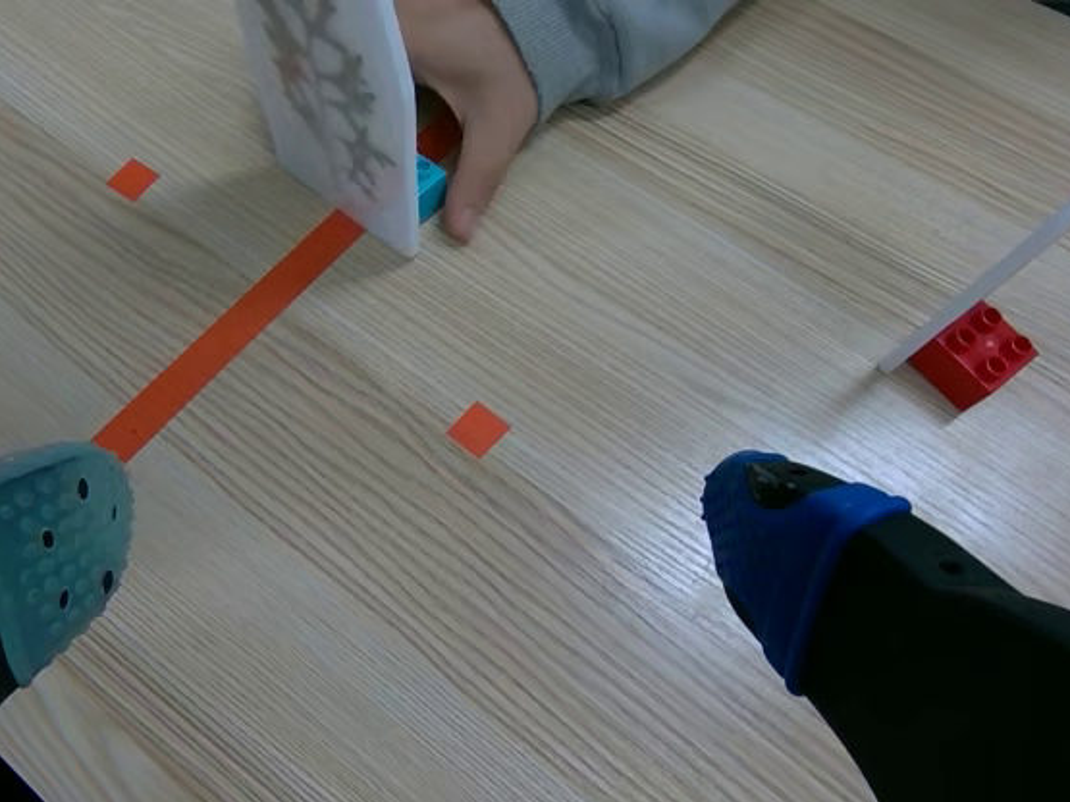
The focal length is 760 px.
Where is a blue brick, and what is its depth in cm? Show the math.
Pixel: (432, 187)
Endpoints: (431, 160), (431, 216)
Size in the image = 216 - 160 = 56 px
Physical size: about 2.6 cm
Distance = focal length * physical size / size in the image = 760 * 2.6 / 56 = 35.3 cm
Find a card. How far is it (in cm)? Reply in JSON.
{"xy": [326, 106], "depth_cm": 30.6}
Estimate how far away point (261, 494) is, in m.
0.31
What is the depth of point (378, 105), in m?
0.28
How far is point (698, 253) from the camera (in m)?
0.36
